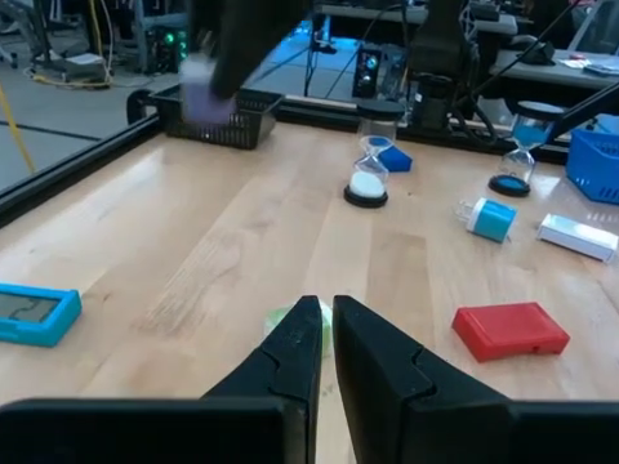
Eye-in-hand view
Q1. how long is the red block at (503, 330)
[centimetres] A rough figure will do. Answer in JSON.
A1. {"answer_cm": 7}

Q2. Nearer to camera: the red block at (503, 330), or the hourglass at (537, 115)? Answer in JSON.
A2. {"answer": "red block"}

